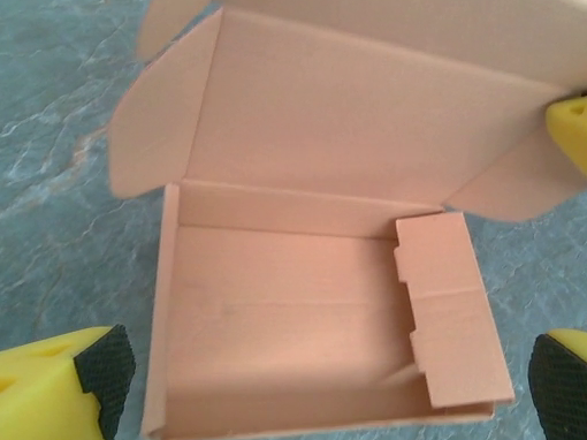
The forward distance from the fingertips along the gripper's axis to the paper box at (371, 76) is 3.3 in.
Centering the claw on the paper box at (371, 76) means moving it 0.5 in right and 1.5 in up.
